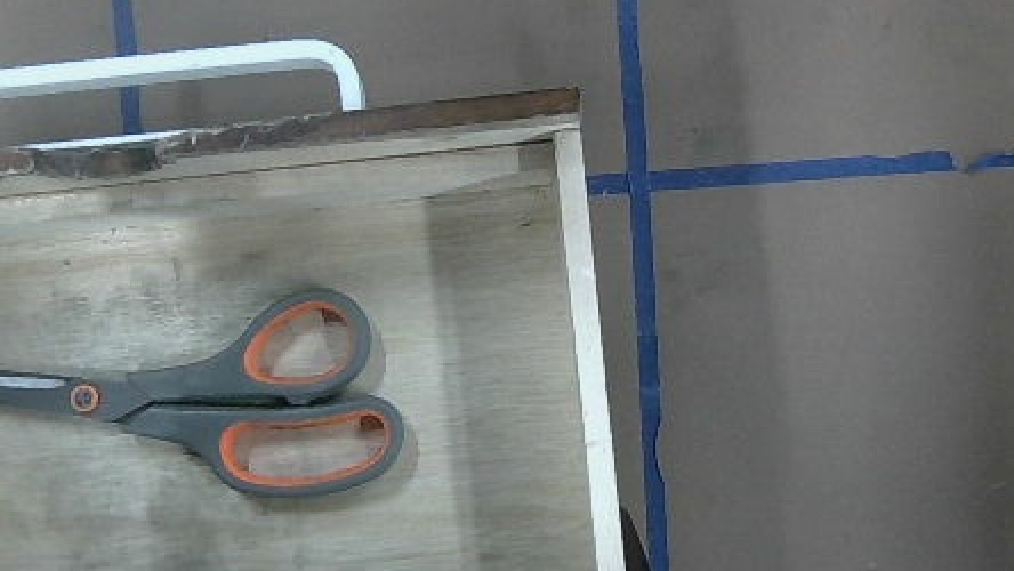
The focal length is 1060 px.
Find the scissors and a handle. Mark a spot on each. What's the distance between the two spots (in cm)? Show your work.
Scissors: pixel (259, 407), depth ≈ 40.8 cm
Handle: pixel (298, 448), depth ≈ 41.3 cm
Offset in the image plane ≈ 2.2 cm
Depth offset = 41.3 − 40.8 = 0.5 cm
Distance = √(offset in the image plane² + depth offset²) = √(2.2² + 0.5²) = 2.3 cm
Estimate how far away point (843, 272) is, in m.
0.527
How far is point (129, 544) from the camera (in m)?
0.413
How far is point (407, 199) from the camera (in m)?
0.410
